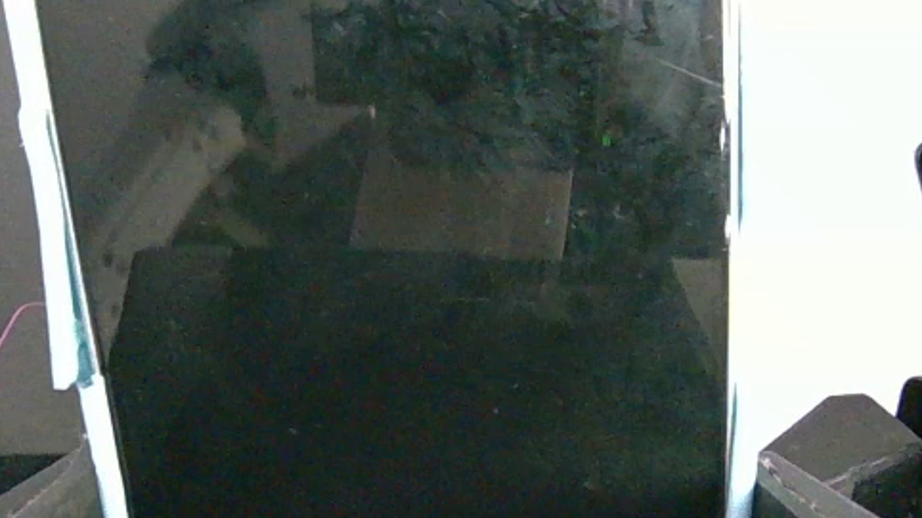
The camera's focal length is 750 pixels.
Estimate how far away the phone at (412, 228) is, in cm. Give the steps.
Real size ≈ 7.2 cm
Endpoints: (43, 228), (725, 228)
Size in the image = 725 - 43 = 682 px
Distance = focal length × real size / size in the image = 750 × 7.2 / 682 = 7.9 cm
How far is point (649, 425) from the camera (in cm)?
7.9
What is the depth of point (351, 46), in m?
0.075
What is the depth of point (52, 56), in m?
0.077
